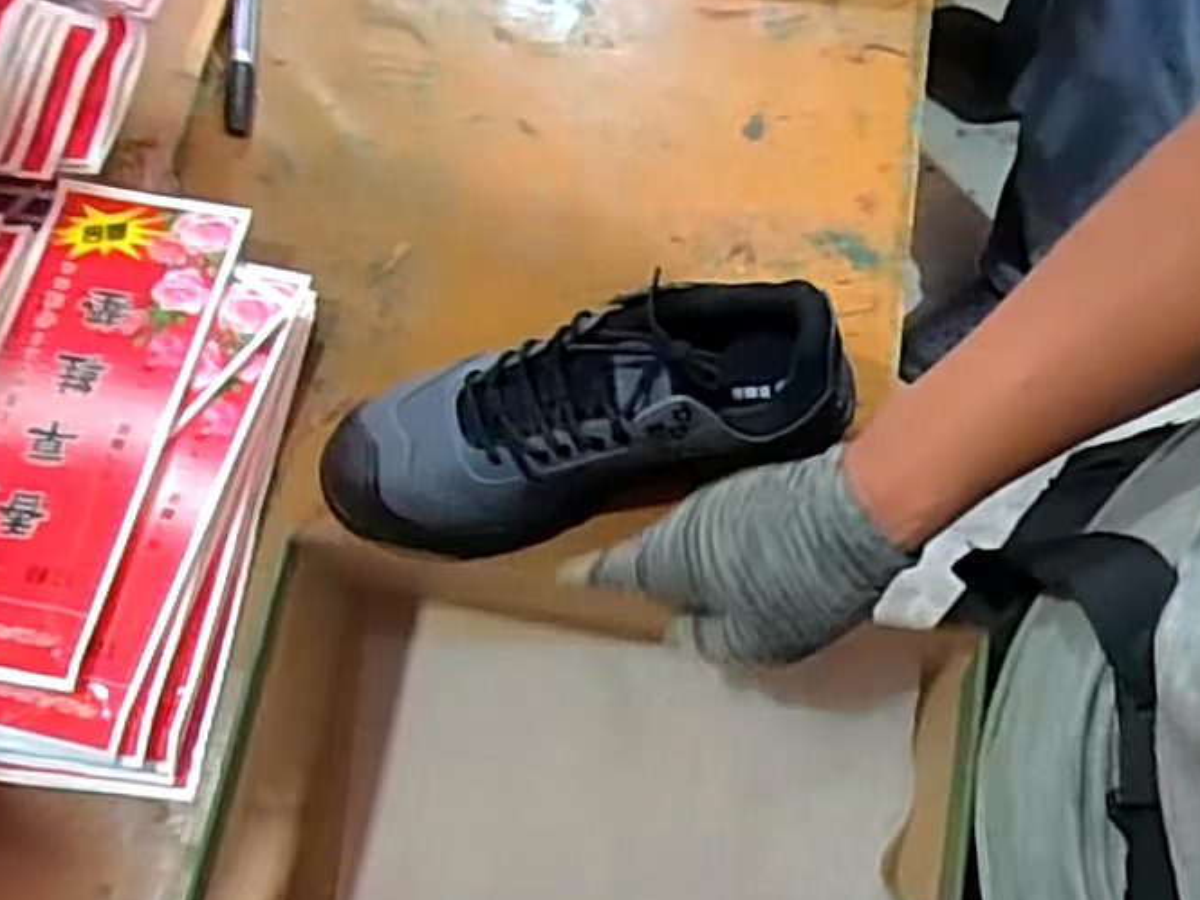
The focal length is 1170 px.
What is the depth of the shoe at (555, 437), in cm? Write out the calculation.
Opposite edges: (324, 501), (839, 330)
True size across the view ≈ 30.3 cm
Apparent size = √((839 − 324)² + (501 − 330)²) = 543 px
Depth = focal length × true size / apparent size = 1170 × 30.3 / 543 = 65.3 cm
